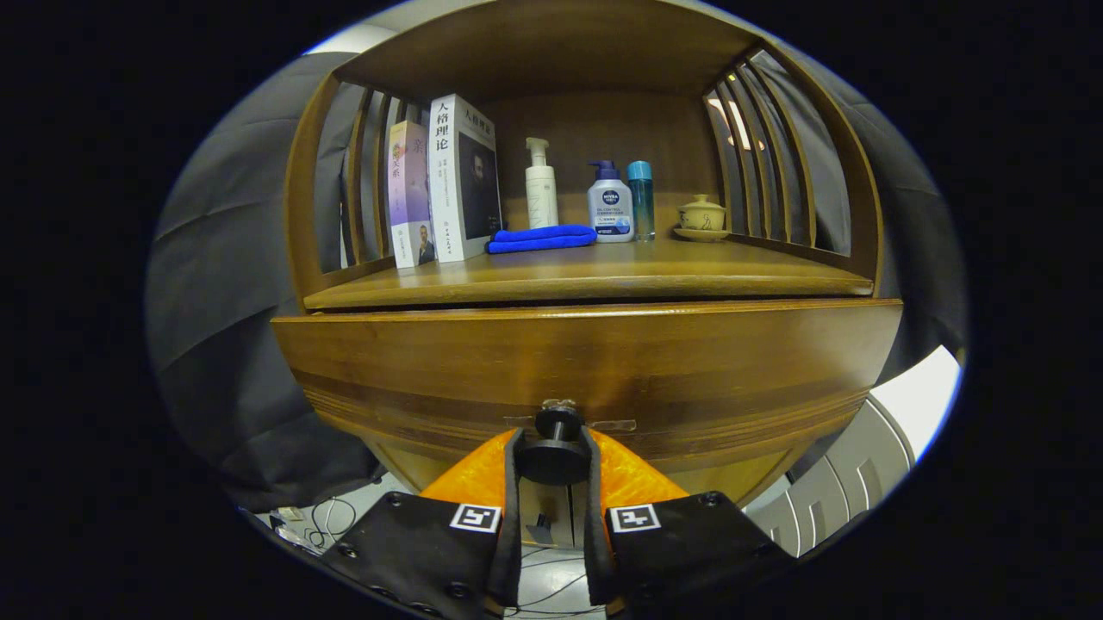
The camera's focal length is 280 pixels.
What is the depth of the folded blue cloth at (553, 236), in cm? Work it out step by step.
Actual span ~ 13.5 cm
Edge pixels: (488, 243), (596, 233)
Span in the image = sqrt((596 - 488)**2 + (243 - 233)**2) = 108 px
Distance from the camera = focal length * actual span / span in the image = 280 * 13.5 / 108 = 35.0 cm
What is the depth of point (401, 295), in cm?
16.9
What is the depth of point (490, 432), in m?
0.159
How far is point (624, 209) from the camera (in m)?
0.350
